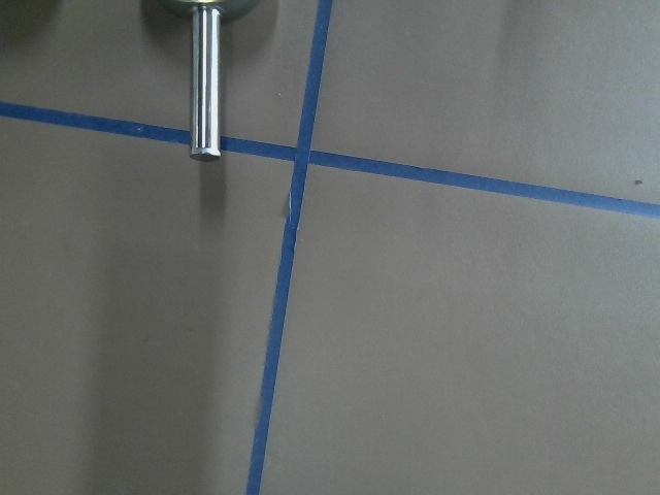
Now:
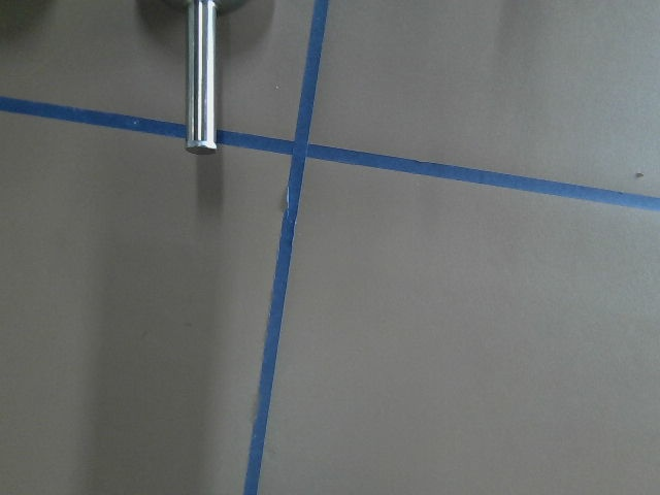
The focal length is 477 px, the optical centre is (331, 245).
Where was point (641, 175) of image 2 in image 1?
[640, 182]
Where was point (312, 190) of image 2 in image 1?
[315, 196]
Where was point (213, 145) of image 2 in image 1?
[217, 152]
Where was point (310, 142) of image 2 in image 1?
[313, 149]
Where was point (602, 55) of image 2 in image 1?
[602, 63]
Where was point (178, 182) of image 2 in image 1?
[182, 187]
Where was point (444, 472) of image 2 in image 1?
[445, 477]
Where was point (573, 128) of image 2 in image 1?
[573, 135]
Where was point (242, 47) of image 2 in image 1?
[246, 55]
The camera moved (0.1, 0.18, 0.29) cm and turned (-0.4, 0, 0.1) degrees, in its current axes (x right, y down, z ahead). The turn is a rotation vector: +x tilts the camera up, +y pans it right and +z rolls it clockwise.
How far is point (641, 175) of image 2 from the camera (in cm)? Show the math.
Match in image 1: (640, 182)
Lens distortion: small
Without the rotation = (640, 182) rotated by (0.4, 0, -0.1) degrees = (640, 178)
Shift in y = 178 - 175 = 3 px, too small to triangulate
Depth by eye: about 36.4 cm
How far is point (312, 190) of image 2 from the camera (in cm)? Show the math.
Match in image 1: (315, 196)
Lens distortion: small
Without the rotation = (315, 196) rotated by (0.4, 0, -0.1) degrees = (315, 193)
Shift in x = 315 - 312 = 3 px, too small to triangulate
Depth by eye: about 34.9 cm
